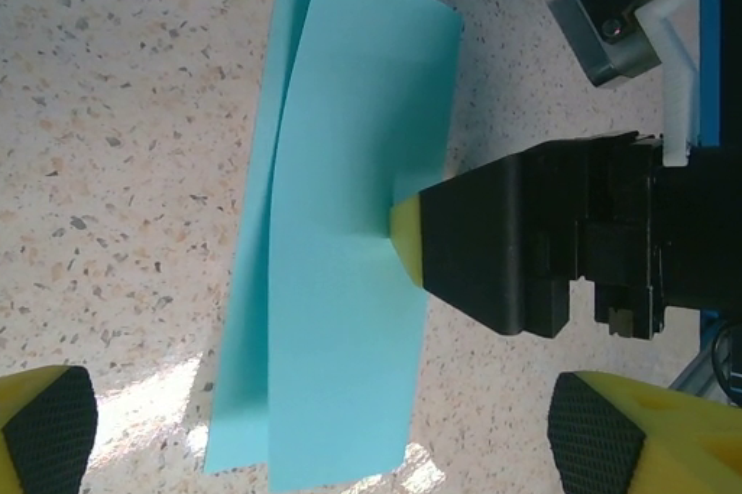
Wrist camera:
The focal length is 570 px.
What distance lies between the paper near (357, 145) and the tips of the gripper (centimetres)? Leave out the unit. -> 15.6
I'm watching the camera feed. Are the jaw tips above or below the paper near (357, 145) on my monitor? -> below
